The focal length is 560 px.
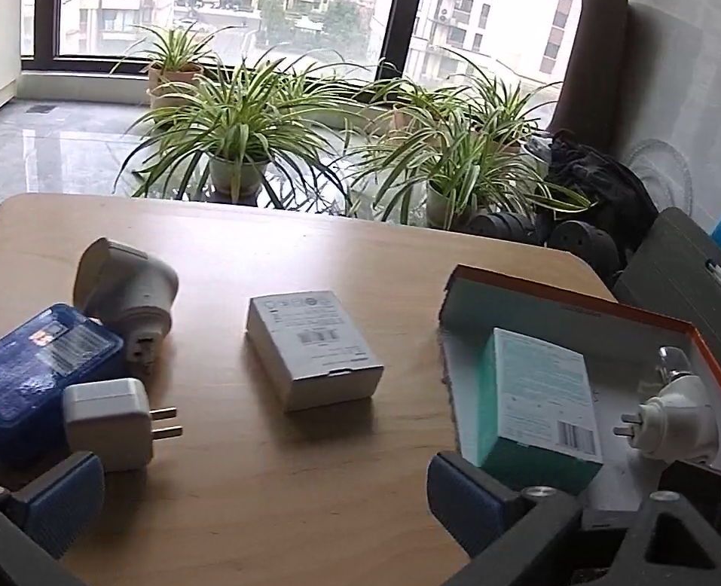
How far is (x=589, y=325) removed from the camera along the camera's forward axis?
405mm

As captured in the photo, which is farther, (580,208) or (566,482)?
(580,208)

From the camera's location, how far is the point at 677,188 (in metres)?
1.395

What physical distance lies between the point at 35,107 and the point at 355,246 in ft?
5.269

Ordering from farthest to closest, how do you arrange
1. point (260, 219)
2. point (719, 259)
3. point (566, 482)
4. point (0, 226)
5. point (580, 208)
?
point (580, 208) > point (719, 259) > point (260, 219) > point (0, 226) > point (566, 482)

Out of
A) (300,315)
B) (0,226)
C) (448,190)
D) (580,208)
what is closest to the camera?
(300,315)

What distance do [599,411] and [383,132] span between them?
44.57 inches

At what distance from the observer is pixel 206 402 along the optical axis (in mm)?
294

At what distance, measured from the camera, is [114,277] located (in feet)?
0.937

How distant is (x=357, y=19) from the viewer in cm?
173.0

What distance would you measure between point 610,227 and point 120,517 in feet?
4.351

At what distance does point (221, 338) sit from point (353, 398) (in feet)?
0.295

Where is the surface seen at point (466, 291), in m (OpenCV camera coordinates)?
(0.074, -0.001, 0.390)

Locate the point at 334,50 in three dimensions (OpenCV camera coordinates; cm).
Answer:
(-6.3, -81.7, 178.0)

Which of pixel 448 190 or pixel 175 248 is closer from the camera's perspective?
pixel 175 248

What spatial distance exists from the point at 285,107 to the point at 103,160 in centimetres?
51.5

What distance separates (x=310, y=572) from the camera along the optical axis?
0.750 ft

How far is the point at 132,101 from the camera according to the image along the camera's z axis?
1.668m

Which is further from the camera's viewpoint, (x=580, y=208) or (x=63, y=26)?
(x=63, y=26)

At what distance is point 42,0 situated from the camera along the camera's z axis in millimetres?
1474

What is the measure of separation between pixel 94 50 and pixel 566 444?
1912 millimetres

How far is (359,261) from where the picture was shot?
45.0 cm

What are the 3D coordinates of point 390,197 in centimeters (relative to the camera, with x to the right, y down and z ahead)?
(6.8, -20.6, 121.1)
